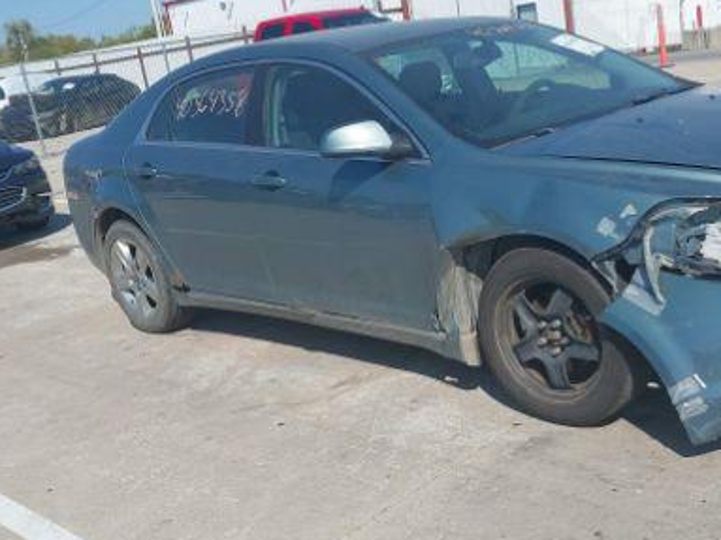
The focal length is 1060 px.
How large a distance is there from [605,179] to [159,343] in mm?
3572

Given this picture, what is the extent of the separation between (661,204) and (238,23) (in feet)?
164

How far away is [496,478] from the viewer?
3905mm

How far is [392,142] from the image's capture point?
4.44m

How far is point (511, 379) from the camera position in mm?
4269

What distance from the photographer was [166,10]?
195ft

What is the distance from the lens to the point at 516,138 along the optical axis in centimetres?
432

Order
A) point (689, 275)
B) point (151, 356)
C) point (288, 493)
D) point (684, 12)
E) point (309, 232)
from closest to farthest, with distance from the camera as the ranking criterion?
point (689, 275)
point (288, 493)
point (309, 232)
point (151, 356)
point (684, 12)

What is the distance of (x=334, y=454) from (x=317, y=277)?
3.18 ft

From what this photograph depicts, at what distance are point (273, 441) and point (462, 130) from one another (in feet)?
5.18

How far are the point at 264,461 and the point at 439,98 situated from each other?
172cm

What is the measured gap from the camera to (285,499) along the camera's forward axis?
4.06 m

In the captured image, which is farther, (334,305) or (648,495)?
(334,305)

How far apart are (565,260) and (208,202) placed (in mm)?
2332

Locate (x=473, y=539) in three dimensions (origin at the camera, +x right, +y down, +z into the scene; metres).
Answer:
(0.38, 0.91, 3.52)

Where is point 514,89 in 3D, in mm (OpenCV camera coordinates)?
(688, -804, 4706)

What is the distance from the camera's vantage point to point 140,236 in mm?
6362

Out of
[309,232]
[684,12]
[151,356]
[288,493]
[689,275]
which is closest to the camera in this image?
[689,275]

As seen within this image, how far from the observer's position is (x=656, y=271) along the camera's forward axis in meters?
3.54

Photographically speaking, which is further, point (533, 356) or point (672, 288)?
point (533, 356)

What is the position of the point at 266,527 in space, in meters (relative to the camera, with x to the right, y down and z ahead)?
(-0.34, 0.94, 3.86)

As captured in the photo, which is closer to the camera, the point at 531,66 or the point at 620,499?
the point at 620,499

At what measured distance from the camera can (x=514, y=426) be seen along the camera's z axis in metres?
4.32
